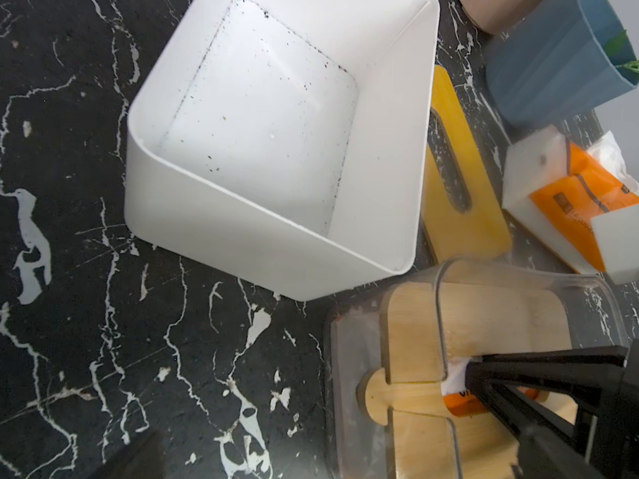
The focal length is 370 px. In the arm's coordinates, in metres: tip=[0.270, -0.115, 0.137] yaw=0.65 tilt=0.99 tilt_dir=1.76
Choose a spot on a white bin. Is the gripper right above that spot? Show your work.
White bin: at (280, 111)
Spot straight below the gripper: (213, 422)
Offset right in the image ≈ 0.023 m
Offset up in the image ≈ 0.194 m
Image right, in the arm's axes = (cos(yaw), sin(yaw)) = (cos(0.65), sin(0.65)) = (0.796, 0.605)
Image up, in the arm's axes = (-sin(yaw), cos(yaw)) = (-0.605, 0.796)
Move = offset right * image right + offset up * image up = 0.023 * (0.796, 0.605) + 0.194 * (-0.605, 0.796) = (-0.099, 0.168) m
New position = tip + move = (0.270, -0.115) + (-0.099, 0.168) = (0.171, 0.053) m
Length of the move = sqrt((-0.099)^2 + 0.168^2) = 0.195 m
Lined up (within 0.02 m)? 0.195 >= 0.02, so no
